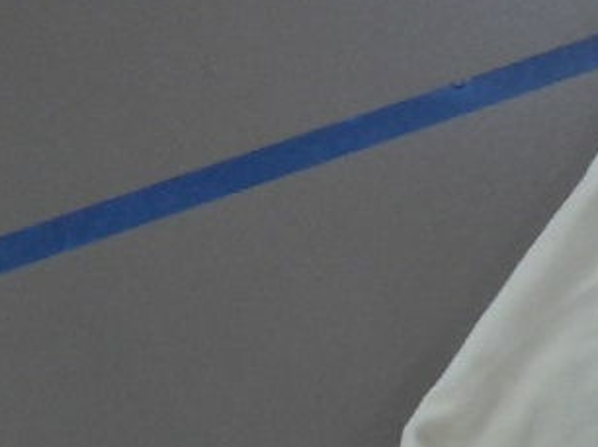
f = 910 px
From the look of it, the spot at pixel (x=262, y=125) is 9.8 inches from the camera.
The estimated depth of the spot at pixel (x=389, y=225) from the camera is 9.1 inches.
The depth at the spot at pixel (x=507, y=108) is 9.7 inches.
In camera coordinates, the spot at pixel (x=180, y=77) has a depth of 10.1 inches.
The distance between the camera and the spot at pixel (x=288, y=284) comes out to 8.9 inches.
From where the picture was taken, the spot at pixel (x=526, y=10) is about 10.2 inches away.
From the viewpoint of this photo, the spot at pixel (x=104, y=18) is 10.5 inches away.
